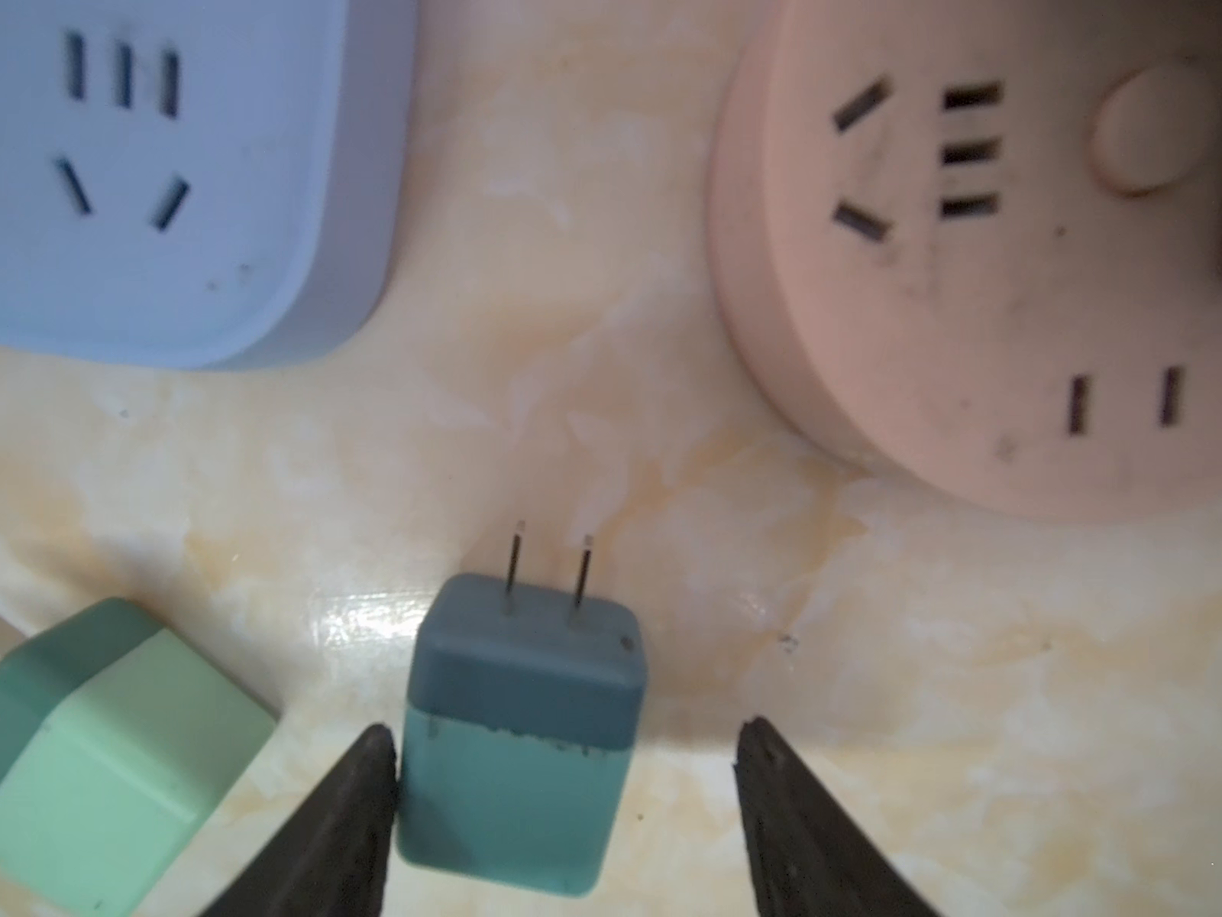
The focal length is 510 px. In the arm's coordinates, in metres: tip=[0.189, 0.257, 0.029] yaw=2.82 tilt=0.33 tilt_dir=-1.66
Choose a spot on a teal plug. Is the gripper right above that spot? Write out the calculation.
Teal plug: pixel (518, 763)
Where the gripper would land: (558, 754)
Gap right in the picture ≈ -0.005 m
Gap up in the picture ≈ 0.003 m
Picture right, in the arm's axes = (cos(yaw), sin(yaw)) = (cos(2.82), sin(2.82)) = (-0.949, 0.316)
Picture up, in the arm's axes = (-sin(yaw), cos(yaw)) = (-0.316, -0.949)
Move = gap right × picture right + gap up × picture up = -0.005 × (-0.949, 0.316) + 0.003 × (-0.316, -0.949) = (0.004, -0.004) m
Target = tip + move = (0.189, 0.257) + (0.004, -0.004) = (0.193, 0.253) m
Distance to move = √(0.004² + (-0.004)²) = 0.006 m
Lined up (within 0.02 m)? 0.006 < 0.02, so yes
